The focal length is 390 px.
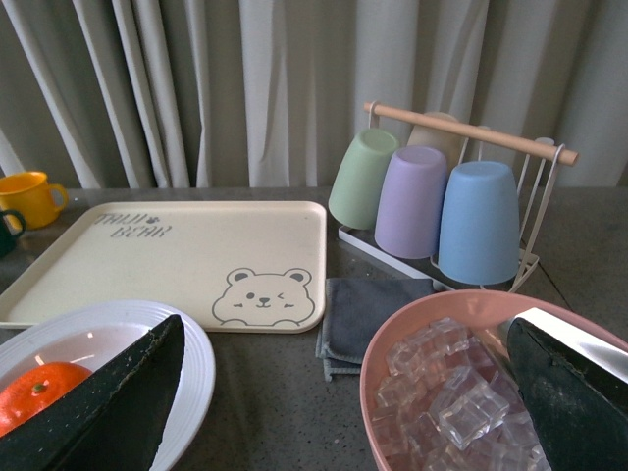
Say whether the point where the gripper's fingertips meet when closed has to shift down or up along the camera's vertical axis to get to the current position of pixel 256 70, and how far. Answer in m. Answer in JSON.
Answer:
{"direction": "up", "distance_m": 0.267}

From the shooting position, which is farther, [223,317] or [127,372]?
[223,317]

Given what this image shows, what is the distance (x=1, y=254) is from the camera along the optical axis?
1.761 ft

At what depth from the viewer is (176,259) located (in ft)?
1.698

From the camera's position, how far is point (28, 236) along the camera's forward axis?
22.83 inches

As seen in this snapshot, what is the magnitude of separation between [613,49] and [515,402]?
1.897 ft

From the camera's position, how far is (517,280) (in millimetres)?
452

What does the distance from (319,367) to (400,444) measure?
0.430ft

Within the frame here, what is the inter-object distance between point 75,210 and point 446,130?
0.588 m

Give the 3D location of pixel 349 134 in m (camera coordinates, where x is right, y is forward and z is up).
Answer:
(0.060, 0.657, 0.177)

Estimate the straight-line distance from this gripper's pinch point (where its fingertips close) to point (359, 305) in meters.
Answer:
0.329

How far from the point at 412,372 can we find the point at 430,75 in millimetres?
459

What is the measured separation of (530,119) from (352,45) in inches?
12.09

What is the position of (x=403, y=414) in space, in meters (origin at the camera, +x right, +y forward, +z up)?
(0.061, 0.265, -0.119)

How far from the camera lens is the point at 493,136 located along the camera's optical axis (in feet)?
1.358

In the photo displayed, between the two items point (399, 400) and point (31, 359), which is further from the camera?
point (31, 359)

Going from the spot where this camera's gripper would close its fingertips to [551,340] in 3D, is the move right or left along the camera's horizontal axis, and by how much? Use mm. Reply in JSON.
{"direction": "right", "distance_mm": 46}

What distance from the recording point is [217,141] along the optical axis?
0.664 m

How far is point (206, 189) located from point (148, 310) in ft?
1.108

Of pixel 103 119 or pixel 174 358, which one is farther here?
pixel 103 119

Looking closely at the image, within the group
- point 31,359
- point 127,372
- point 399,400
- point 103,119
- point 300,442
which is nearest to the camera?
point 127,372

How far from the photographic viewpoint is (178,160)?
2.185ft

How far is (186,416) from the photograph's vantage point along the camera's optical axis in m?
0.299

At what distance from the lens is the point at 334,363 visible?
36.9cm

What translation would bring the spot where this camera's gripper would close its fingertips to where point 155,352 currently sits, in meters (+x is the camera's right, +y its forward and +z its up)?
(-0.042, -0.017, -0.002)

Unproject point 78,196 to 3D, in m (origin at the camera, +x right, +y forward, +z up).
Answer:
(-0.416, 0.683, 0.076)

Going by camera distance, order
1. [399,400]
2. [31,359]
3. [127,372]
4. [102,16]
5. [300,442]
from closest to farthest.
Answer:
1. [127,372]
2. [399,400]
3. [300,442]
4. [31,359]
5. [102,16]
